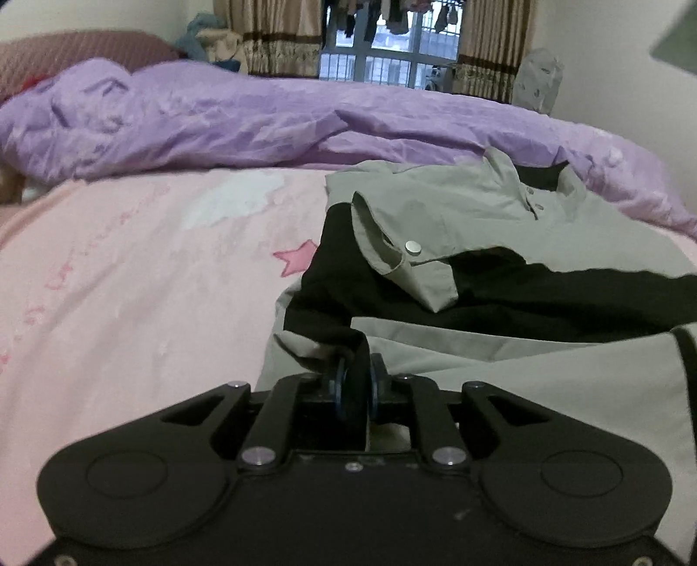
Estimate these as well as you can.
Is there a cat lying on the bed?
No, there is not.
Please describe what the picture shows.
A black two-jawed gripper is positioned at a grey and black garment lying on a bed with pink and purple bedding, with a curtained window in the background.
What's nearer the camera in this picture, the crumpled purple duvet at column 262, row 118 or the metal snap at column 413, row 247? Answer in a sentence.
That would be the metal snap.
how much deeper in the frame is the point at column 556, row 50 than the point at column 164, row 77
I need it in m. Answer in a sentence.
The point at column 556, row 50 is 0.712 metres farther back.
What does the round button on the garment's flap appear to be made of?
Shiny metal
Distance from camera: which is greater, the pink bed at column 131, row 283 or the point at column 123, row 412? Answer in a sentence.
The pink bed at column 131, row 283 is deeper.
